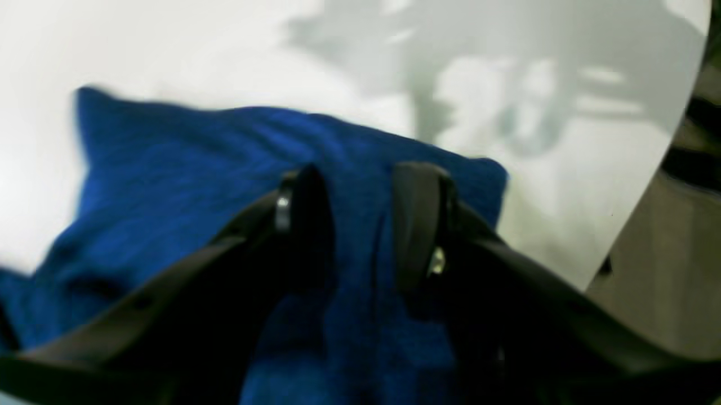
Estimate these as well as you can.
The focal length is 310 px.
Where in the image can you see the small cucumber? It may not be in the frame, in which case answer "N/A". N/A
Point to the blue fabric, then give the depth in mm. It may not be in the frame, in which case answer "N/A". (169, 169), 149 millimetres
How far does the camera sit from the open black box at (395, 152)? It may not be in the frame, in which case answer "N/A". N/A
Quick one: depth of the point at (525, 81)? 153 millimetres
